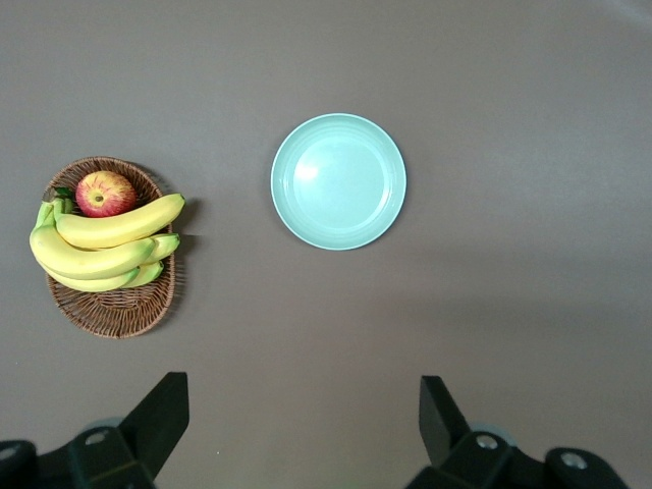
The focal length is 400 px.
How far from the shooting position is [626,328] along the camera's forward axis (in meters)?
0.62

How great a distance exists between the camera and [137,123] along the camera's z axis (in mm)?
597

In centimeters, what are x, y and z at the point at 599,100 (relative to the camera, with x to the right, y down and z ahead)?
(39.5, -21.7, 57.2)

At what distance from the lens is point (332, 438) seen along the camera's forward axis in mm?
659

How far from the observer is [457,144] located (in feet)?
1.93

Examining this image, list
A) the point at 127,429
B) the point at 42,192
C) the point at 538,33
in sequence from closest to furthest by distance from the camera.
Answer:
the point at 127,429, the point at 538,33, the point at 42,192

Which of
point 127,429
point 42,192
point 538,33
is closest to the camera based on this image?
point 127,429

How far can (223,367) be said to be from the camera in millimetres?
648

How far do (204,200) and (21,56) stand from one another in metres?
0.34

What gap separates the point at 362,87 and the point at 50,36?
0.47 m

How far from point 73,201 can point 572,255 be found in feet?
2.47

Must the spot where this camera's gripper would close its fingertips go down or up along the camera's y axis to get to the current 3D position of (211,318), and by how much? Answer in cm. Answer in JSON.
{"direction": "down", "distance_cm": 5.0}

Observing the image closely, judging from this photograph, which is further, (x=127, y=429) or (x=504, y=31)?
(x=504, y=31)

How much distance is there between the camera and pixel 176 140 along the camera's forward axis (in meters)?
0.60

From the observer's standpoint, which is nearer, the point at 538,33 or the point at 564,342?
the point at 538,33

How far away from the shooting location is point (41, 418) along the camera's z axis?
673 millimetres

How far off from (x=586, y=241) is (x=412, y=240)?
26.7cm

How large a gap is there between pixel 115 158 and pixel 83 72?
0.14 m

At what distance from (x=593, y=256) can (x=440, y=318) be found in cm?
25.2

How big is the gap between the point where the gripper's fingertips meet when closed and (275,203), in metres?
0.44

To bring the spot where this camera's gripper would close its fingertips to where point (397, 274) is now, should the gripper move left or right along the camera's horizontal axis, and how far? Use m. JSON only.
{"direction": "right", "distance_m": 0.117}

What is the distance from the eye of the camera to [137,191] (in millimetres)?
591

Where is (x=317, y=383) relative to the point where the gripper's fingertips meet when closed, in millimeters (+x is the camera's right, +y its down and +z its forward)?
(-9, 158, 481)

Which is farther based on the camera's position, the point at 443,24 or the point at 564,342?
the point at 564,342

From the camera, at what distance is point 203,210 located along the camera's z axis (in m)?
0.61

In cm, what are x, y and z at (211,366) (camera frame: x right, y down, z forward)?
(-19.4, 19.3, 64.8)

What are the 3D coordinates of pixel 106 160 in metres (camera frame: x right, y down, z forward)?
(-0.327, -0.130, 0.576)
